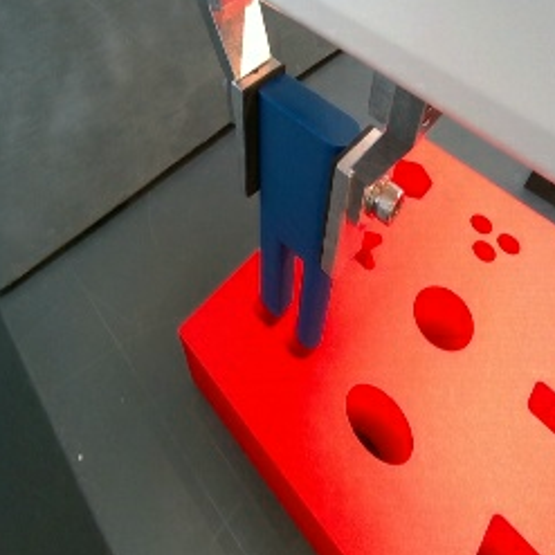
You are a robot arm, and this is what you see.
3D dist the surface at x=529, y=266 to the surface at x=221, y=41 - 22.6 cm.
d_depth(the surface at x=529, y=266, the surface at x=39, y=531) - 5.8 cm.
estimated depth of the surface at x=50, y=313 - 26.8 cm.
